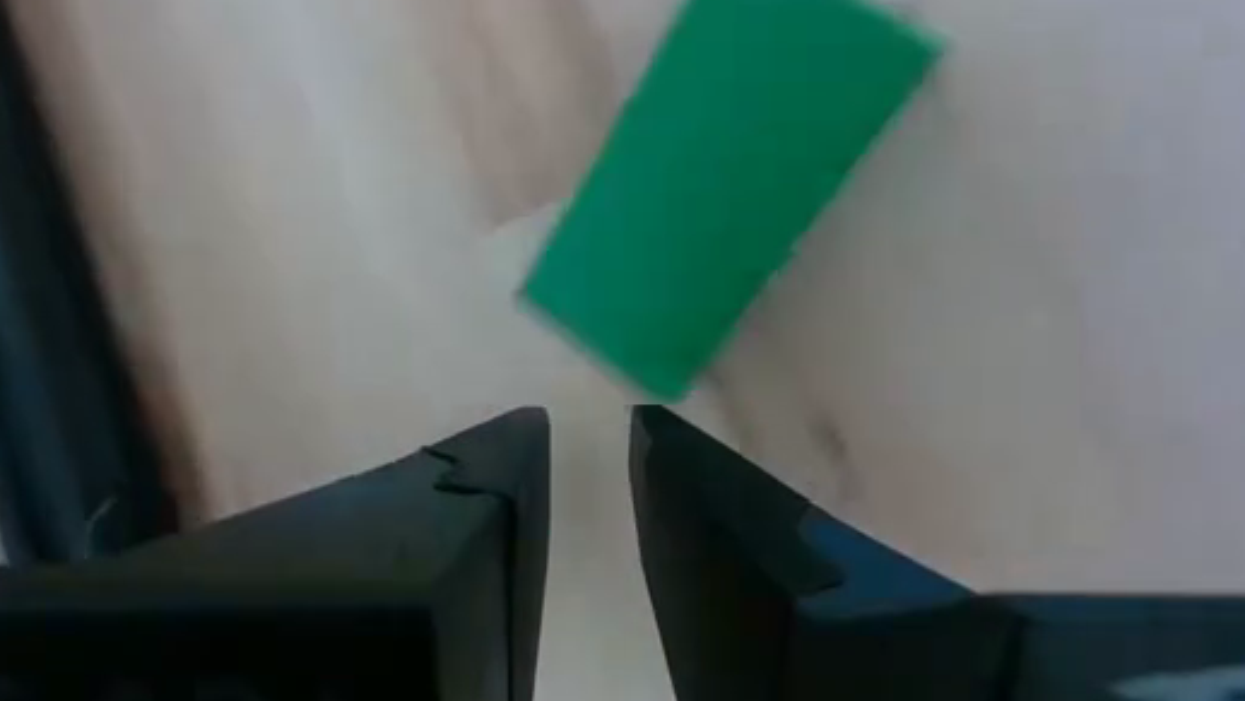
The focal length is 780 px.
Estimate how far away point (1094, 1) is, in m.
0.104
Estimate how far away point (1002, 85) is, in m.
0.107
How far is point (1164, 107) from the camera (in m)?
0.102
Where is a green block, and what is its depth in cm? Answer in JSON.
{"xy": [730, 160], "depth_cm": 10.3}
